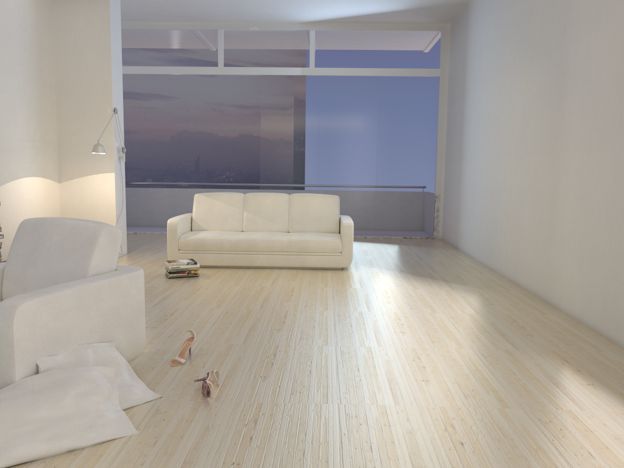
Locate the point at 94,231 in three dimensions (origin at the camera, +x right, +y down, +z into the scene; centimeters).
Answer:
(-118, -1, 292)

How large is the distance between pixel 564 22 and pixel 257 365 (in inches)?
151

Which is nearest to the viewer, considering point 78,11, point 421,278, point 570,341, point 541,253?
point 570,341

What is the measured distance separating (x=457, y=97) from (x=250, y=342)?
20.0 ft

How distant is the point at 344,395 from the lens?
2.76 metres

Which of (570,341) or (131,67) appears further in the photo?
(131,67)

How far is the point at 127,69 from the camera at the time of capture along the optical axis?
9.15 metres

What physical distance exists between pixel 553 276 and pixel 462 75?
429cm

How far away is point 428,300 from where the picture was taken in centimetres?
484

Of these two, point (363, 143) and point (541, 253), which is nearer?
point (541, 253)

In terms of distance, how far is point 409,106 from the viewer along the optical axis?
9.11m

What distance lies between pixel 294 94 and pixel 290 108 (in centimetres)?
23

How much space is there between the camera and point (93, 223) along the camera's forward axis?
295 cm

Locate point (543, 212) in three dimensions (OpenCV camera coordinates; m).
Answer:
(2.13, -0.19, 4.97)

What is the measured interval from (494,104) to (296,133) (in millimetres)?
3685

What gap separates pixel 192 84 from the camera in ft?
46.1

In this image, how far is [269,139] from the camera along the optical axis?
925 cm

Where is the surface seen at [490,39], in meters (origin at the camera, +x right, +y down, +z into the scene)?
(2.21, -2.41, 6.69)

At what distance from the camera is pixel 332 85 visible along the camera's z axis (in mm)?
9107

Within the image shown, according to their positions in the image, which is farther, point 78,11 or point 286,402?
point 78,11

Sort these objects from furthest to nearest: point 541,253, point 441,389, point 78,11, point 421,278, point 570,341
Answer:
point 78,11 > point 421,278 > point 541,253 > point 570,341 > point 441,389

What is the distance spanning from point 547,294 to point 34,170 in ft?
18.5

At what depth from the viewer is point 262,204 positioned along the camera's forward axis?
682 centimetres
